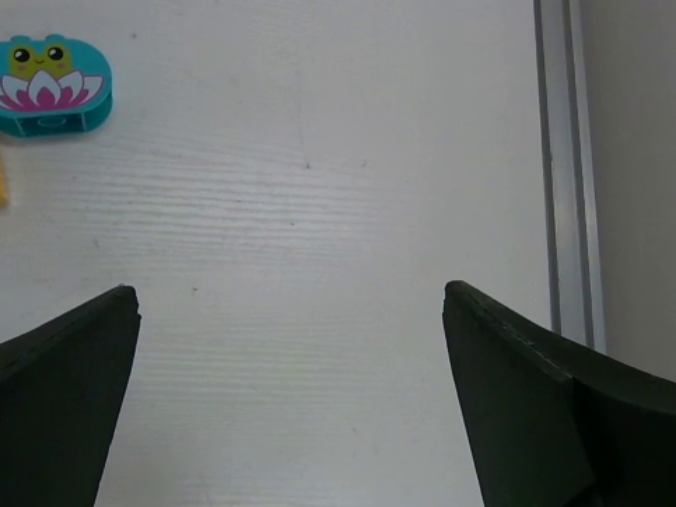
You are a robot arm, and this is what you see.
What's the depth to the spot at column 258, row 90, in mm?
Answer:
About 326 millimetres.
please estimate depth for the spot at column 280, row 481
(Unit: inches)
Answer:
About 12.0 inches.
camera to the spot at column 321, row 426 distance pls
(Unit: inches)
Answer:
About 12.5 inches.
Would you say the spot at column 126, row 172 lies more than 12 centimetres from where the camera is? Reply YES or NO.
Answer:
YES.
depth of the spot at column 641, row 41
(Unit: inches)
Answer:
About 16.8 inches.
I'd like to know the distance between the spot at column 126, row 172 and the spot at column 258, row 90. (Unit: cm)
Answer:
About 9.2 centimetres.
